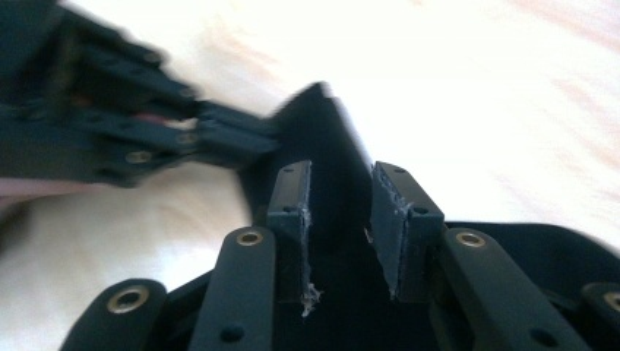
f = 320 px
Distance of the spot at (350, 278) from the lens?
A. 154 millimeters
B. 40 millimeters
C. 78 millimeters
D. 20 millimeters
A
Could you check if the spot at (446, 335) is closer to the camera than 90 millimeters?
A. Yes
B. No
A
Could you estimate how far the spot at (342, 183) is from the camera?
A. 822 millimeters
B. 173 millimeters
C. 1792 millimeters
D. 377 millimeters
B
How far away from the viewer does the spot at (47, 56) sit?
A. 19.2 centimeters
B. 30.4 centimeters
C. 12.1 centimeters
C
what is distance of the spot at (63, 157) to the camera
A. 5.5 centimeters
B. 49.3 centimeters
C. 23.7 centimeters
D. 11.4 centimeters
D
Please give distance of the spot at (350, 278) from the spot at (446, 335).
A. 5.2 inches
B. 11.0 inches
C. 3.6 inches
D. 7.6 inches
C
